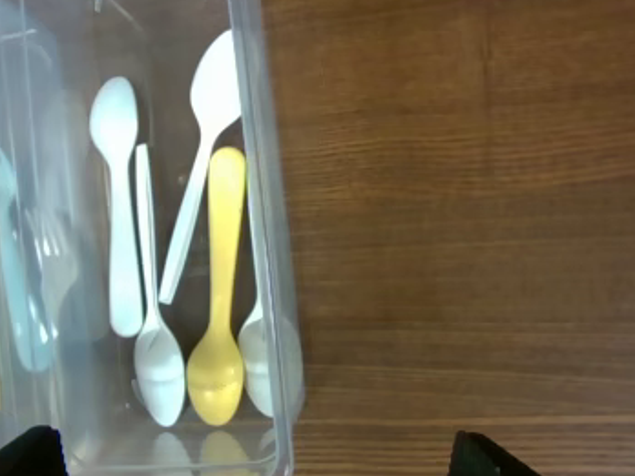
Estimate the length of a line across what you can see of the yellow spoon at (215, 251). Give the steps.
Physical span ~ 15.8 cm
Opposite edges: (214, 425), (217, 152)
Apparent span = sqrt((217 - 214)**2 + (425 - 152)**2) = 273 px
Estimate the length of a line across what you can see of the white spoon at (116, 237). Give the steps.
Physical span ~ 15.8 cm
Opposite edges: (112, 79), (119, 334)
Apparent span = sqrt((119 - 112)**2 + (334 - 79)**2) = 255 px
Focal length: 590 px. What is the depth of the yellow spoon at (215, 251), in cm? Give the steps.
Distance from the camera = focal length * physical span / apparent span = 590 * 15.8 / 273 = 34.1 cm
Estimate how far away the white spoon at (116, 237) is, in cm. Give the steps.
Distance from the camera = focal length * physical span / apparent span = 590 * 15.8 / 255 = 36.6 cm
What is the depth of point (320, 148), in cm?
34.5
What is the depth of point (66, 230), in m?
0.364
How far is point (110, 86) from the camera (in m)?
0.369
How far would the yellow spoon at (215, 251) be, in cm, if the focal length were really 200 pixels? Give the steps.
Distance from the camera = focal length * physical span / apparent span = 200 * 15.8 / 273 = 11.6 cm
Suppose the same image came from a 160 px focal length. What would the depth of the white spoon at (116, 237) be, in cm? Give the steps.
Distance from the camera = focal length * physical span / apparent span = 160 * 15.8 / 255 = 9.9 cm
